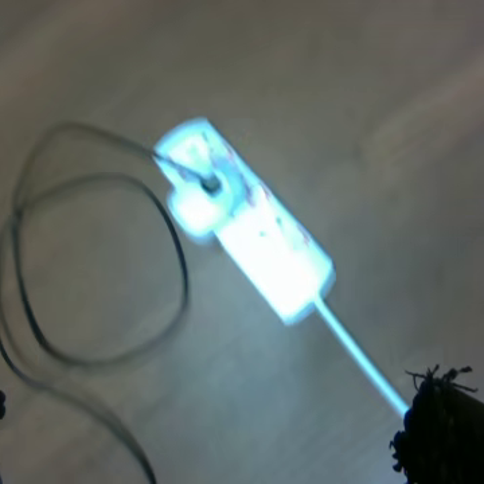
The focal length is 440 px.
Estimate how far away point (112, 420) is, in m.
0.443
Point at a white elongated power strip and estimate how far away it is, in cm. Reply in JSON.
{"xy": [238, 214], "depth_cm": 40.6}
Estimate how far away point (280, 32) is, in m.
0.444
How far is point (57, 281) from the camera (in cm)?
47.7
